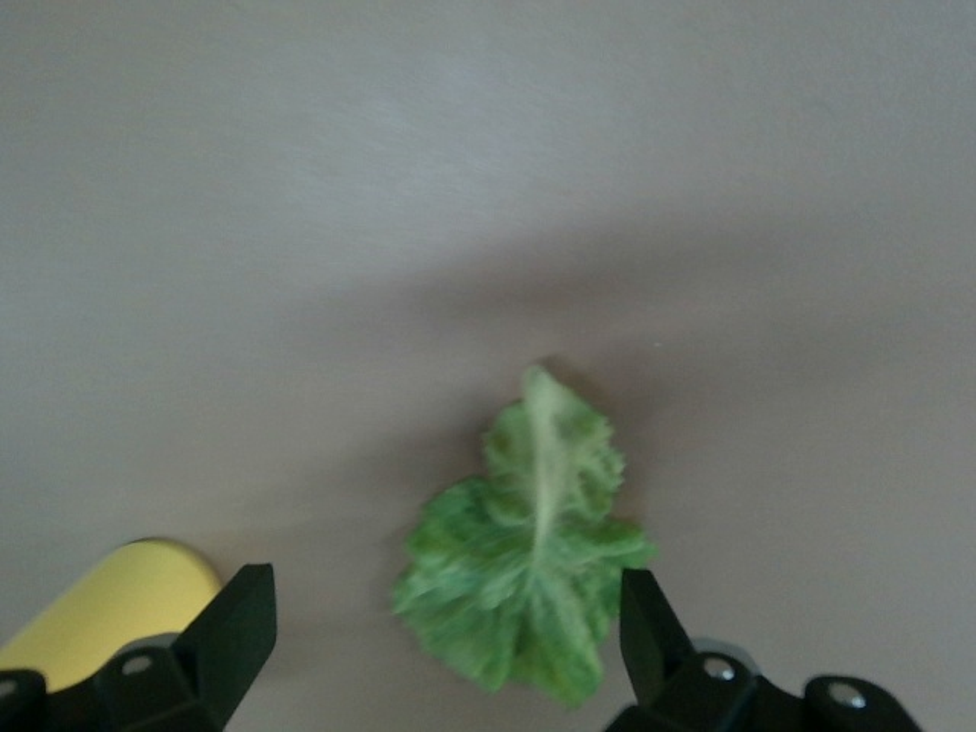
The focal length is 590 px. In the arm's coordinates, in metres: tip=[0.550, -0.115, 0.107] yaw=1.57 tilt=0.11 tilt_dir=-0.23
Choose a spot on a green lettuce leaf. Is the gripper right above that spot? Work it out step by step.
Green lettuce leaf: pixel (507, 593)
Going straight down, the gripper lands at: (472, 441)
Offset right in the picture ≈ 0.016 m
Offset up in the picture ≈ -0.071 m
Picture right, in the arm's axes = (cos(yaw), sin(yaw)) = (cos(1.57), sin(1.57)) = (0.001, 1.000)
Picture up, in the arm's axes = (-sin(yaw), cos(yaw)) = (-1.000, 0.001)
Move = offset right × picture right + offset up × picture up = 0.016 × (0.001, 1.000) + (-0.071) × (-1.000, 0.001) = (0.071, 0.016) m
Goal = tip + move = (0.550, -0.115) + (0.071, 0.016) = (0.621, -0.099) m
Length of the move = √(0.071² + 0.016²) = 0.073 m
Lined up (within 0.02 m)? 0.073 ≥ 0.02, so no
